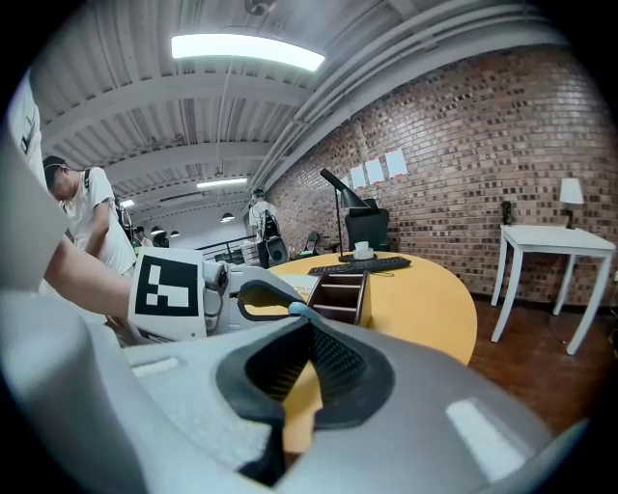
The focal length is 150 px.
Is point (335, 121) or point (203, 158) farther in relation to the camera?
point (203, 158)

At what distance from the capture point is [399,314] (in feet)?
0.97

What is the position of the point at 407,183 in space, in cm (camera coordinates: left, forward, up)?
(-105.9, 137.0, 66.7)

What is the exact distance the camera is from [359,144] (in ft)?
5.52

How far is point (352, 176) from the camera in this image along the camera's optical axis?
1.93m

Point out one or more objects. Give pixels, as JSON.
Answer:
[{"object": "long ceiling strip", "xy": [246, 51]}]

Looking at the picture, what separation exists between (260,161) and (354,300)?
4.35m

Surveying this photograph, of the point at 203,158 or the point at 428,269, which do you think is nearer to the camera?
the point at 428,269

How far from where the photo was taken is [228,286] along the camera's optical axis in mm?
157

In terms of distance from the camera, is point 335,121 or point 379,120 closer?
point 379,120

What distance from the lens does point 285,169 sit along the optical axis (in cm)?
332.7

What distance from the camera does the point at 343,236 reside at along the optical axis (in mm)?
2417

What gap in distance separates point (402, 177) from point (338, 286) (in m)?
1.69

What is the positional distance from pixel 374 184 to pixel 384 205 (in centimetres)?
29.9

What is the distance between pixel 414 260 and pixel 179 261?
0.78 m

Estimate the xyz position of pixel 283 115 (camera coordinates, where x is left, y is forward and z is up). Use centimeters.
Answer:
(48.7, 205.4, 228.1)

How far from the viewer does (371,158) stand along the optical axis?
1.62m

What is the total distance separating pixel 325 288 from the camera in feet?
0.97
